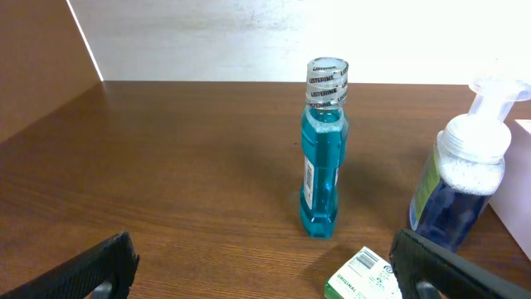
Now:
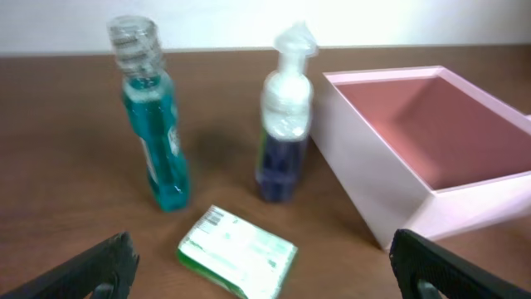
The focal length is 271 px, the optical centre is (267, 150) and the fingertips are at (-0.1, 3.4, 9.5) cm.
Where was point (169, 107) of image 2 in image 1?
[344, 140]
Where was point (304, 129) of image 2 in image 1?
[497, 183]
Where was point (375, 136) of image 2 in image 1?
out of view
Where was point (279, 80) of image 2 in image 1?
[465, 124]
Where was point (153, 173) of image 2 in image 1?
[309, 198]
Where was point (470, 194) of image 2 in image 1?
out of view
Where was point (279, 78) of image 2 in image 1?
[466, 122]
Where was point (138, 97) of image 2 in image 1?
[319, 127]
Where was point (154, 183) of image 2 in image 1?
[308, 208]
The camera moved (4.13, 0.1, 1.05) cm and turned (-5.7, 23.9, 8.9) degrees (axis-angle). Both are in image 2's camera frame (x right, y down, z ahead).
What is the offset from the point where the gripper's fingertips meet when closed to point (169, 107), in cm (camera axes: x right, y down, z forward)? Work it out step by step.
Match in image 1: (344, 140)
Lens distortion: small
Corrected for the turn = (344, 140) rotated by (5.7, -23.9, -8.9) degrees = (225, 110)
Shift in x = 225 - 169 = 56 px
Pixels from centre = 225 - 267 = -42 px
Depth = (focal length * move right - pixels from centre * move ahead) / shift = (271 * 4.13 - (-42) * 1.05) / 56 = (1119.23 - (-44.1)) / 56 = 1163.33 / 56 = 20.8 cm
Right of the camera = (x - centre x) * depth / focal length = (169 - 267) * 20.8 / 271 = -7.5 cm
Down from the camera = (y - centre y) * depth / focal length = (107 - 150) * 20.8 / 271 = -3.3 cm
Offset = (right, down, depth) - fingertips = (-7.5, -3.3, 20.8) - (-0.1, 3.4, 9.5) = (-7.4, -6.7, 11.3) cm
Between the fingers? no
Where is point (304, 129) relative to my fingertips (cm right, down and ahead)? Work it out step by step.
Match in image 1: (497, 183)
Lens distortion: small
Corrected for the turn = (497, 183) rotated by (5.7, -23.9, -8.9) degrees = (347, 131)
Shift in x = 347 - 304 = 43 px
Pixels from centre = 347 - 267 = 80 px
Depth = (focal length * move right - pixels from centre * move ahead) / shift = (271 * 4.13 - 80 * 1.05) / 43 = (1119.23 - 84) / 43 = 1035.23 / 43 = 24.1 cm
Right of the camera = (x - centre x) * depth / focal length = (304 - 267) * 24.1 / 271 = 3.3 cm
Down from the camera = (y - centre y) * depth / focal length = (129 - 150) * 24.1 / 271 = -1.9 cm
Offset = (right, down, depth) - fingertips = (3.3, -1.9, 24.1) - (-0.1, 3.4, 9.5) = (3.4, -5.3, 14.6) cm
Between the fingers? no
